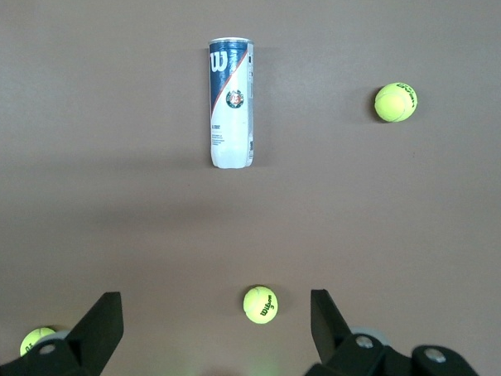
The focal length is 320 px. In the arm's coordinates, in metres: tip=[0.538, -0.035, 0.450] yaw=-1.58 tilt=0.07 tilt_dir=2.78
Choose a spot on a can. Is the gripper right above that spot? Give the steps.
Can: pixel (231, 60)
Where the gripper would land: (235, 165)
Offset right in the image ≈ -0.004 m
Offset up in the image ≈ 0.179 m
Image right, in the arm's axes = (cos(yaw), sin(yaw)) = (cos(-1.58), sin(-1.58)) = (-0.009, -1.000)
Image up, in the arm's axes = (-sin(yaw), cos(yaw)) = (1.000, -0.009)
Move = offset right × image right + offset up × image up = -0.004 × (-0.009, -1.000) + 0.179 × (1.000, -0.009) = (0.179, 0.002) m
New position = tip + move = (0.538, -0.035) + (0.179, 0.002) = (0.717, -0.033) m
Distance to move = √(0.179² + 0.002²) = 0.179 m
Lined up (within 0.02 m)? 0.179 ≥ 0.02, so no
